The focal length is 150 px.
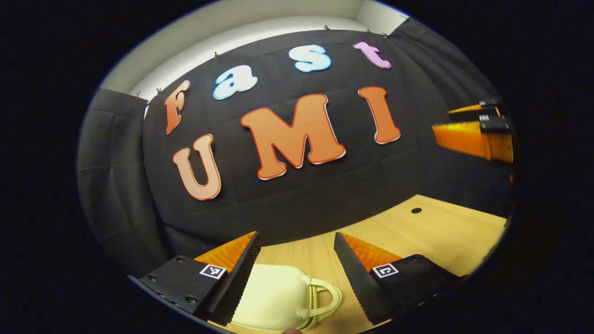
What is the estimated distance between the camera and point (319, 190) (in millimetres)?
583

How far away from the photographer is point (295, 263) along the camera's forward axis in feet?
1.484

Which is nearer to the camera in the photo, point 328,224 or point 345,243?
point 345,243

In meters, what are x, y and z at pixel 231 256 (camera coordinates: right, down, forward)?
(-0.049, 0.075, 0.084)

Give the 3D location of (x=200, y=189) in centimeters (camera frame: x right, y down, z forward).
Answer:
(-43.0, 10.3, 54.9)

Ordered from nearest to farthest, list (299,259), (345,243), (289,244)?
(345,243) < (299,259) < (289,244)

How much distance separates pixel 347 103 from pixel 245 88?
43.3 centimetres

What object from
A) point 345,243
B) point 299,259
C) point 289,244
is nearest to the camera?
point 345,243

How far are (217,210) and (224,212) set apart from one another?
0.033 m

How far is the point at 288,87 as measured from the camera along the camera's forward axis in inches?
20.25

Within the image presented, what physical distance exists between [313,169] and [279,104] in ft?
1.057

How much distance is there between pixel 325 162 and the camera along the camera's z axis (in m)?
0.564

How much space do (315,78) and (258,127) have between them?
343 mm

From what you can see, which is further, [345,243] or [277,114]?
[277,114]

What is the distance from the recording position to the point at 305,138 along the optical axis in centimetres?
54.3

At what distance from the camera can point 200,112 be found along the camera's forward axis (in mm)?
506

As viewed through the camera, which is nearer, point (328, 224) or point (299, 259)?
point (299, 259)

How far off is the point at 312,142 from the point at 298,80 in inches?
12.38

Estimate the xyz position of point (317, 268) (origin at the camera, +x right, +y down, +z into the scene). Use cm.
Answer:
(7.0, 38.9, 39.0)

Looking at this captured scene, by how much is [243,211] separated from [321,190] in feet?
1.139

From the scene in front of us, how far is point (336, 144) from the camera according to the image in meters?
0.553

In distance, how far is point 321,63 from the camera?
0.501 meters

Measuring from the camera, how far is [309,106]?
52.4 cm
